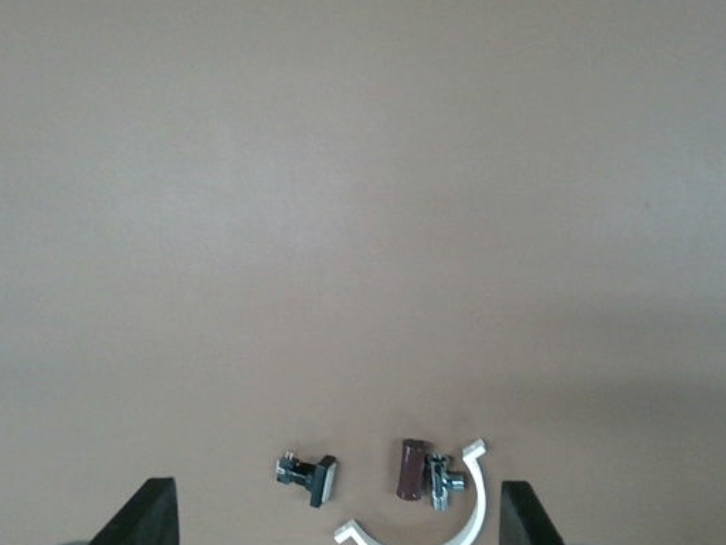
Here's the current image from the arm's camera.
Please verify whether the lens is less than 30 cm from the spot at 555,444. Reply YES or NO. NO
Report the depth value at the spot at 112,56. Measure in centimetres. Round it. 62 cm
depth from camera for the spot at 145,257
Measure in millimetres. 628 mm
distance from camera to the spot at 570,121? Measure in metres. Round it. 0.57 m
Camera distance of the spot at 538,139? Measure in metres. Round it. 0.58 m
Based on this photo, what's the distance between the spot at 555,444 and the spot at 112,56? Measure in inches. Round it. 26 in
